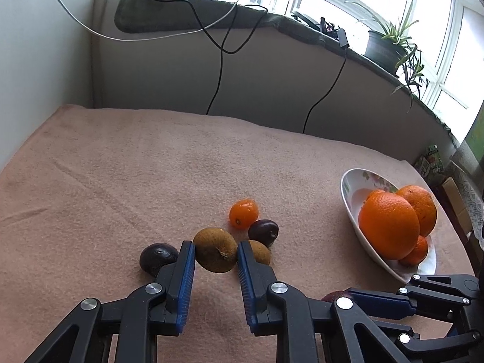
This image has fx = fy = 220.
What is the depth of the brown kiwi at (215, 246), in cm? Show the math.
Actual span ≈ 2.6 cm
Opposite edges: (215, 227), (215, 272)
Span in the image = 272 - 227 = 45 px
Depth = focal length * actual span / span in the image = 220 * 2.6 / 45 = 12.7 cm
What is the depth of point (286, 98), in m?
0.431
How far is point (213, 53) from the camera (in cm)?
35.7
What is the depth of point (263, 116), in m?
0.461
